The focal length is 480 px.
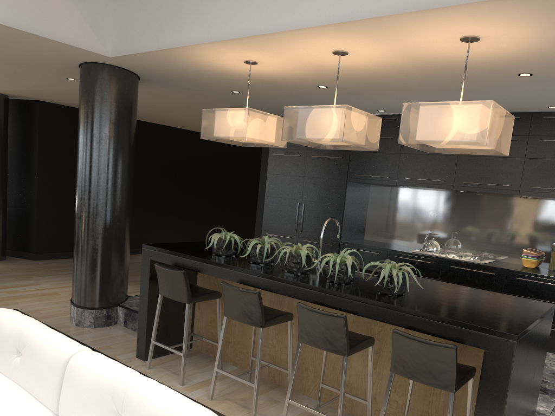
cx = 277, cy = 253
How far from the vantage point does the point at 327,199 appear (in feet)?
22.0

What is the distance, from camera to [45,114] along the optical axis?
8135 mm

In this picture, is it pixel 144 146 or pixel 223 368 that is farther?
pixel 144 146

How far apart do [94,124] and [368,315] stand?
350cm

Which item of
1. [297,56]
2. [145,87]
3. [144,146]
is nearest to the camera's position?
[297,56]

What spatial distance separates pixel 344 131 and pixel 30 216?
6913 millimetres

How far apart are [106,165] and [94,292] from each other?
52.9 inches

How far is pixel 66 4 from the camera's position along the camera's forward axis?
13.4 feet

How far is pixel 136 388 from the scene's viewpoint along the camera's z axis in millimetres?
2054

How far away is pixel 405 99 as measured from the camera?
16.8 ft

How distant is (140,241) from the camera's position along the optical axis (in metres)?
10.1

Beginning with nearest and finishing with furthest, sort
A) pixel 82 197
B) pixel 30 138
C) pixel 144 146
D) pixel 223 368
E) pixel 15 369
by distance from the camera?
pixel 15 369 < pixel 223 368 < pixel 82 197 < pixel 30 138 < pixel 144 146

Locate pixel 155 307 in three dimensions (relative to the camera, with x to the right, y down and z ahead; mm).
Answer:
(-1116, 489, 4368)

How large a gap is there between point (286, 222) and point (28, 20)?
13.7ft

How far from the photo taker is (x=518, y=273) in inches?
206

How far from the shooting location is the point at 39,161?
26.8ft

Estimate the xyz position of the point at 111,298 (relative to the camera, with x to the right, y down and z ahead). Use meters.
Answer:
(-1.81, 0.49, 5.24)

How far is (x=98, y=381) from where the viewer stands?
217cm

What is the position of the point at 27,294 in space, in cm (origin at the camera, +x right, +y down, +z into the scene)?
(-323, 53, 619)

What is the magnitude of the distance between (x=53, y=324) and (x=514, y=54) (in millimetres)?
4913

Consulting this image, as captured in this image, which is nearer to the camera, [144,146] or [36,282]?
[36,282]

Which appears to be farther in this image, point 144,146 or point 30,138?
point 144,146

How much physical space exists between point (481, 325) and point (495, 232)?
388 centimetres
